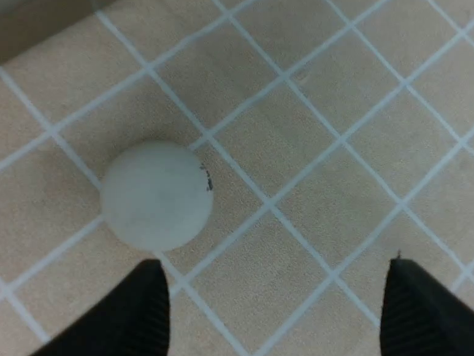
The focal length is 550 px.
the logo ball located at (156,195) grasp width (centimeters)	4
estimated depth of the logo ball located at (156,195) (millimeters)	180
